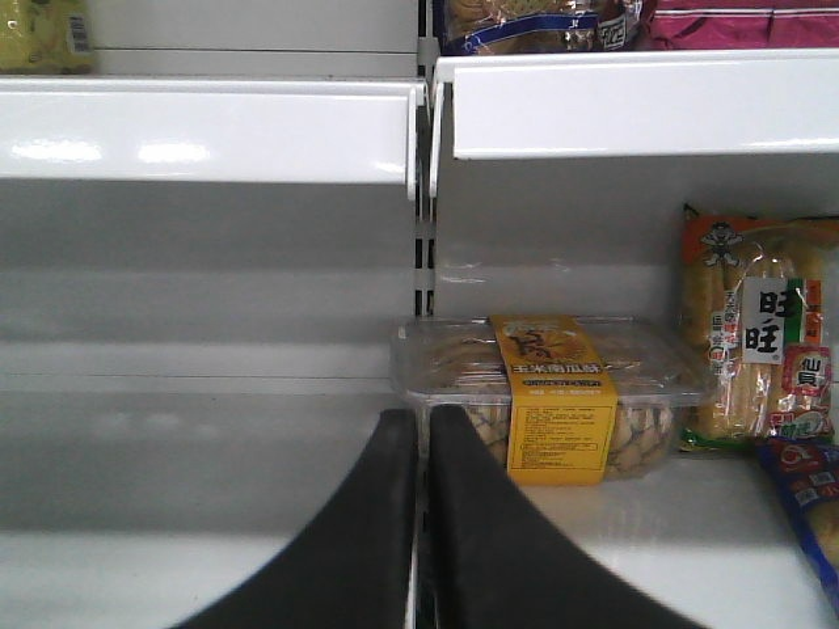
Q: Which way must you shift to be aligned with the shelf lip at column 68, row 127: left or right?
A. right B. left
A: B
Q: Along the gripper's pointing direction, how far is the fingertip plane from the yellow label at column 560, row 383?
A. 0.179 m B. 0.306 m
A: B
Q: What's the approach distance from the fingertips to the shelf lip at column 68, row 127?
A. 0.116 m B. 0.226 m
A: A
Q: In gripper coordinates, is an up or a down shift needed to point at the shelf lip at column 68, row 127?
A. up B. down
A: A
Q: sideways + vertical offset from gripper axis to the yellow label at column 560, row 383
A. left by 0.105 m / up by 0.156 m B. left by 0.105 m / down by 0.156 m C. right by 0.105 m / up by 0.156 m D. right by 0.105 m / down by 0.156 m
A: D
